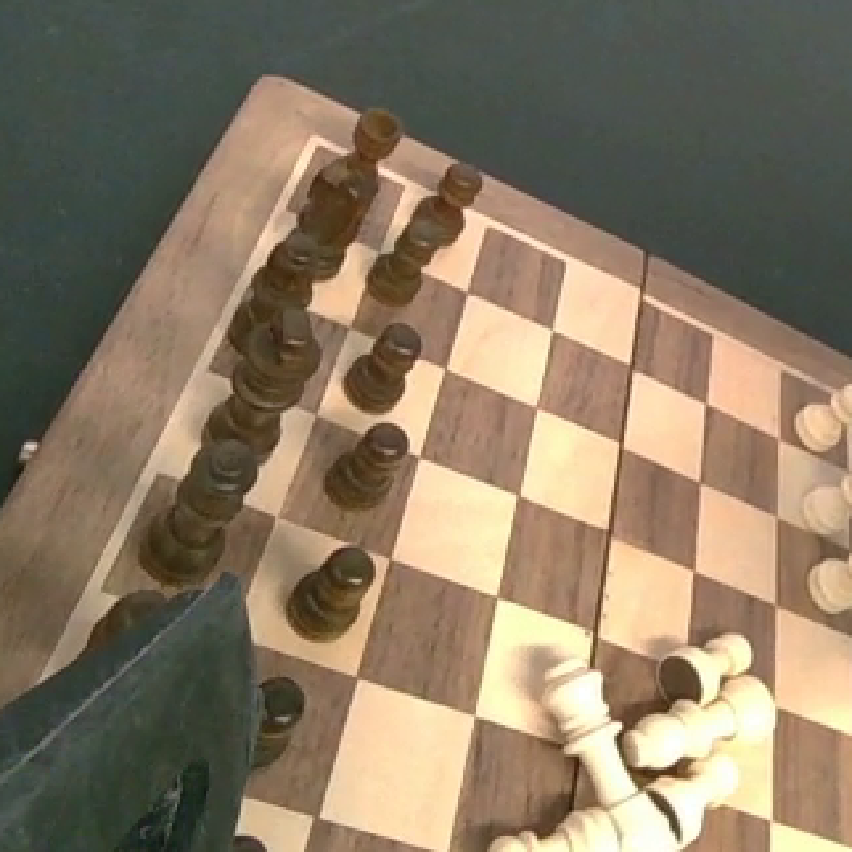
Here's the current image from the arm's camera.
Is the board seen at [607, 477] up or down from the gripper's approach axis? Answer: down
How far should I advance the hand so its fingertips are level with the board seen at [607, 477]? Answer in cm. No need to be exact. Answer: 18 cm
